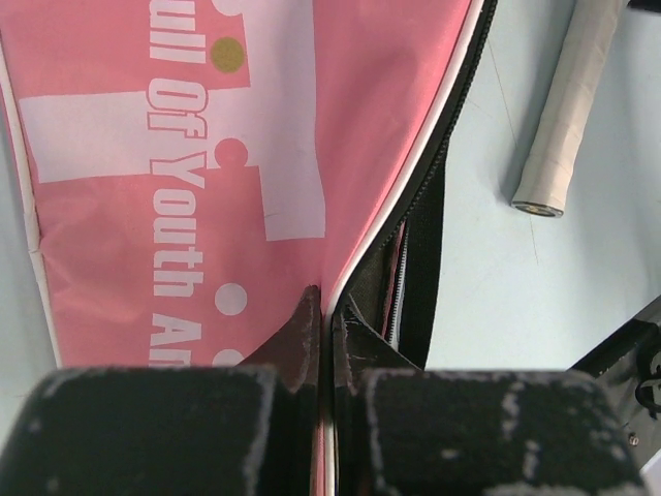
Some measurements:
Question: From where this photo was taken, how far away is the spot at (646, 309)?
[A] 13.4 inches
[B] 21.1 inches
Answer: A

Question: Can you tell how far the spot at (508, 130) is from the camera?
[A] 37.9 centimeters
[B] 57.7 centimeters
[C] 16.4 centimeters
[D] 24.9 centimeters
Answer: D

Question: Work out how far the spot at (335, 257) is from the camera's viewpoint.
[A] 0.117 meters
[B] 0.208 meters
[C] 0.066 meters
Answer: A

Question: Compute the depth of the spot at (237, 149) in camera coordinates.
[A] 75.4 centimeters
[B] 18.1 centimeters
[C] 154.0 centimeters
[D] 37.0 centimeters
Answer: B

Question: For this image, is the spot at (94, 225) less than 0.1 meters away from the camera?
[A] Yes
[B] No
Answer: B

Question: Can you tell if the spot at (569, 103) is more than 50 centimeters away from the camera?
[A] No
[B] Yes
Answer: A

